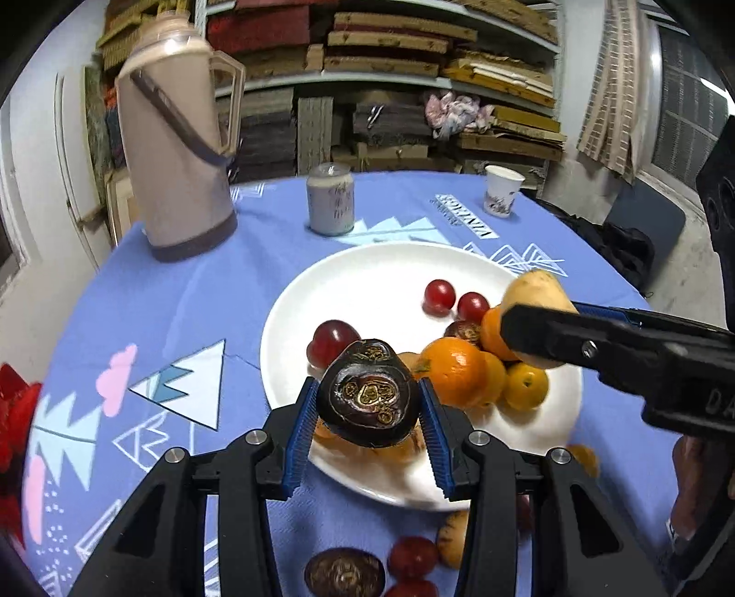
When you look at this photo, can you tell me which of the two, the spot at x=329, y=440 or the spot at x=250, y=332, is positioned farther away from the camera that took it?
spot at x=250, y=332
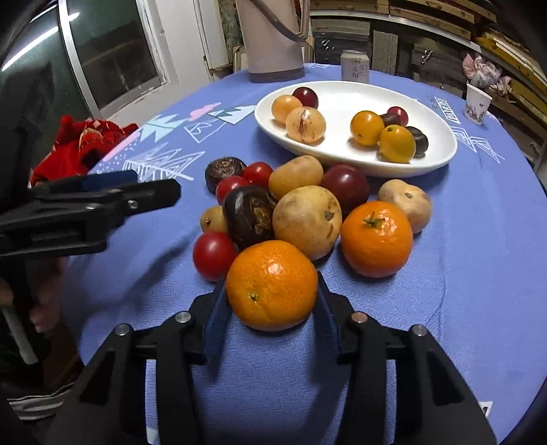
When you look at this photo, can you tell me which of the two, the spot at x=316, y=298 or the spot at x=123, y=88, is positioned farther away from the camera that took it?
spot at x=123, y=88
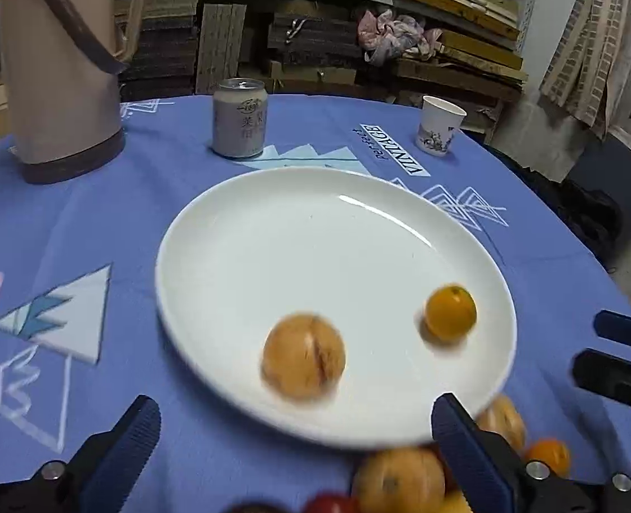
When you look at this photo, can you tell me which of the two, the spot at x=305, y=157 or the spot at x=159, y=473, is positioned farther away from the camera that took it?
spot at x=305, y=157
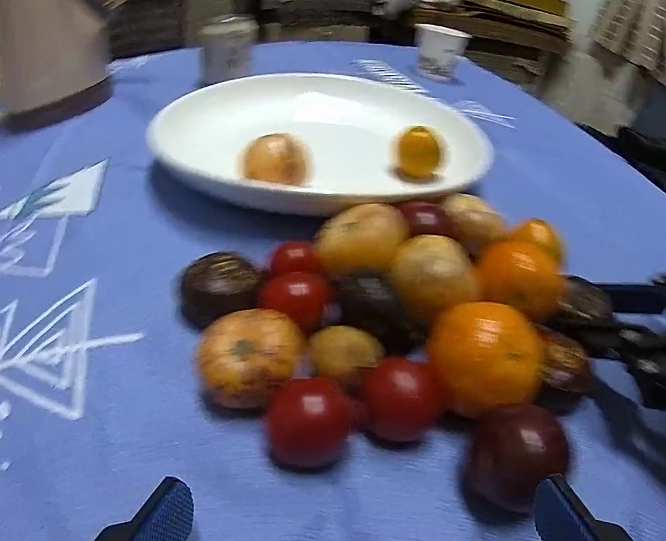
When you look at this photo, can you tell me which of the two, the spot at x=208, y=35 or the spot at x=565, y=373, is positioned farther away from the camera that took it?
spot at x=208, y=35
